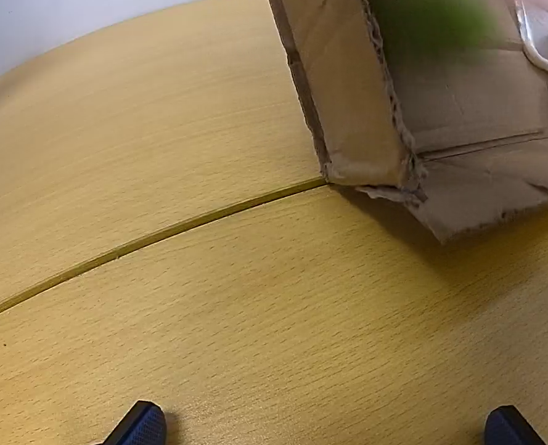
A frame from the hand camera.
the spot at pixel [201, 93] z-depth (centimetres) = 28.3
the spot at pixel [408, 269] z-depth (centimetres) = 13.9
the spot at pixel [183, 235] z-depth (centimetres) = 16.5
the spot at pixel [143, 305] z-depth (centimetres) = 13.9
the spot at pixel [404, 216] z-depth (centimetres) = 16.1
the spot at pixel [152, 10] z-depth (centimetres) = 74.5
